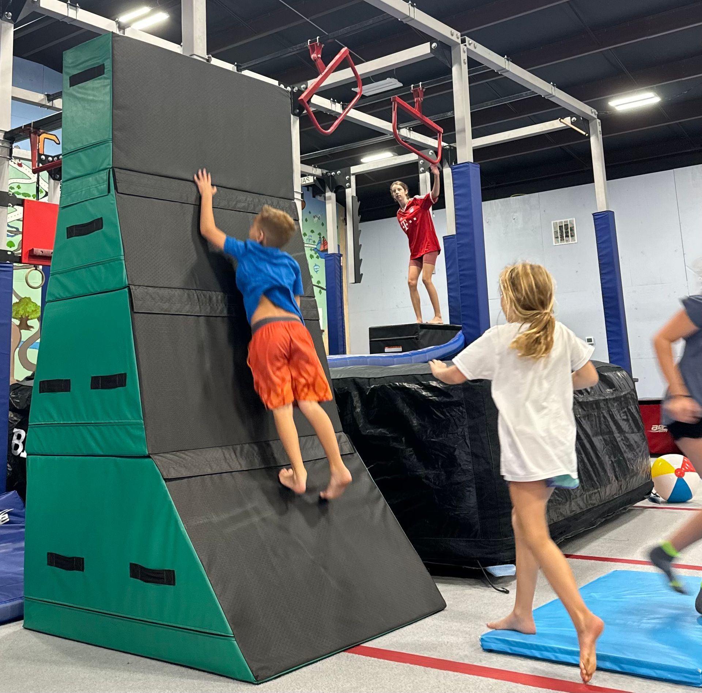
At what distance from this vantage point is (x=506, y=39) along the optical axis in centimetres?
835

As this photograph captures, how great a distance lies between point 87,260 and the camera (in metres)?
2.71

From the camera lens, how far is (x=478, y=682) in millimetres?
2070

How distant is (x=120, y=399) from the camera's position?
8.31ft

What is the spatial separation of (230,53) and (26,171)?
2698 mm

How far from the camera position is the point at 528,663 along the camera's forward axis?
7.31 ft

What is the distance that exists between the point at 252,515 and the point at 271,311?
762 mm

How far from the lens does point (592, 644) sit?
2.03m

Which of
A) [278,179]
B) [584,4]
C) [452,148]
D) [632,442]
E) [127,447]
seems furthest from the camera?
[584,4]

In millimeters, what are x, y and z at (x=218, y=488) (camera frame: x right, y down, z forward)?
(-460, 492, 2508)

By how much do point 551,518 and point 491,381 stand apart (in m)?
0.77

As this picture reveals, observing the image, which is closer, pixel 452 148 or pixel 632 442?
pixel 632 442

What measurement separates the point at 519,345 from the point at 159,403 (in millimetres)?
1244

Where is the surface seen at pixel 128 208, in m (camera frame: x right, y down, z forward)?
(-0.82, -0.51, 2.67)

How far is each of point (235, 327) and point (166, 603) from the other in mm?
1064

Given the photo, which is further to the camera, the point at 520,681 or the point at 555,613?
the point at 555,613

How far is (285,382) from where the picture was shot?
2691 millimetres

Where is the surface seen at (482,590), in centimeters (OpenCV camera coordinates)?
(58, 108, 319)

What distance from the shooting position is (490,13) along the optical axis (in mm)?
7695

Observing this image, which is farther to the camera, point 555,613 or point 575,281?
point 575,281

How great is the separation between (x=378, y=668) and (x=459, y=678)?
0.83 feet

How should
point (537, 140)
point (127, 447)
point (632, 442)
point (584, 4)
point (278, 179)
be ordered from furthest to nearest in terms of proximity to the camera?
point (537, 140) → point (584, 4) → point (632, 442) → point (278, 179) → point (127, 447)

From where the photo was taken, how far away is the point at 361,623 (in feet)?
8.14
